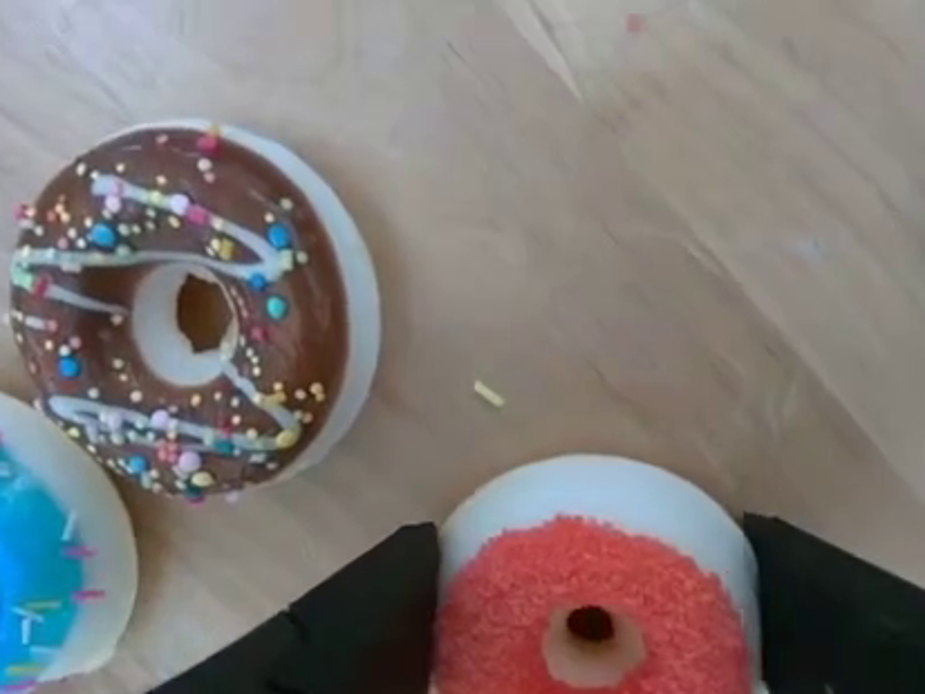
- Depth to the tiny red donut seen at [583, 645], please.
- 3.8 inches
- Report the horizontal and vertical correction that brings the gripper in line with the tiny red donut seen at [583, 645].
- 0.0 inches left; 0.3 inches down
